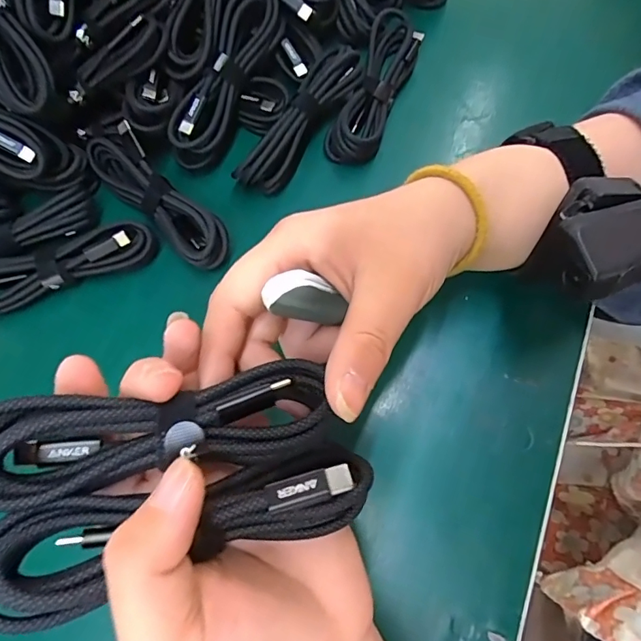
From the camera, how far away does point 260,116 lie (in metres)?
0.309

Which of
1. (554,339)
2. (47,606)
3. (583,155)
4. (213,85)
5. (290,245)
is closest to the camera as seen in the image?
(47,606)

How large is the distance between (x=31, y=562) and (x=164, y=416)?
57mm

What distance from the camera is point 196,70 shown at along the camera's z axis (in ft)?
0.953

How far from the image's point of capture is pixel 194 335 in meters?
0.167

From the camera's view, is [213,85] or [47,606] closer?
[47,606]

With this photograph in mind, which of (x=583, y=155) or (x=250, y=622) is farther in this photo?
(x=583, y=155)

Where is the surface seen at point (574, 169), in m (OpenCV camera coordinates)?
(0.115, -0.068, 0.212)

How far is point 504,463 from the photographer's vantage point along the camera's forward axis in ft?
0.809

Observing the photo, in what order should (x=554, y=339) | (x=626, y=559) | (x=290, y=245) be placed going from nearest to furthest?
(x=290, y=245) → (x=626, y=559) → (x=554, y=339)

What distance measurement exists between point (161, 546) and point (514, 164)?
21.0cm

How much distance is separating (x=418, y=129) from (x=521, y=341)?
15.6cm

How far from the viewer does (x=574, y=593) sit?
0.654 ft

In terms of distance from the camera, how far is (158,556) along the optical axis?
11.5 centimetres

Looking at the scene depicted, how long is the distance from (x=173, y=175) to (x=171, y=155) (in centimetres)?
1.3

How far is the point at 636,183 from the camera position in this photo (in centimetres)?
20.7

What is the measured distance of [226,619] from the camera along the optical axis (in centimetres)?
12.5

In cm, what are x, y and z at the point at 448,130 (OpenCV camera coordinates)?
(8.6, -12.7, 31.5)

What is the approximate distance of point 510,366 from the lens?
264mm

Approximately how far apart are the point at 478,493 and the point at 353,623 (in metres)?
0.114

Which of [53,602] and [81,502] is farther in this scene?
[81,502]

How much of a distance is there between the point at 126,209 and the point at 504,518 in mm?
289

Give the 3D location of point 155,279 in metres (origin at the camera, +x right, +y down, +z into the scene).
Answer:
(-0.101, -0.025, 0.288)
